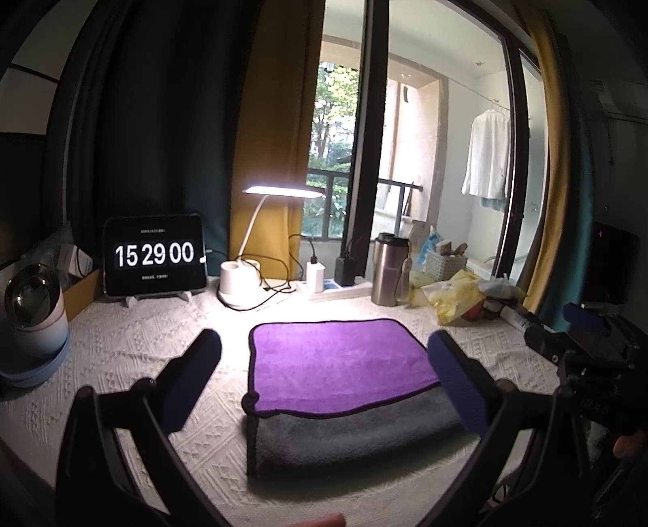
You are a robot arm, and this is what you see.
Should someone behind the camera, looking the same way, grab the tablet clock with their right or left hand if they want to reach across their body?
Right.

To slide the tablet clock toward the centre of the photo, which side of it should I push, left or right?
Left.

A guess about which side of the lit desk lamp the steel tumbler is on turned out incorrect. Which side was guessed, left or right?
Left.

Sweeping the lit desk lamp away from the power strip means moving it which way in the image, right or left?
Left.

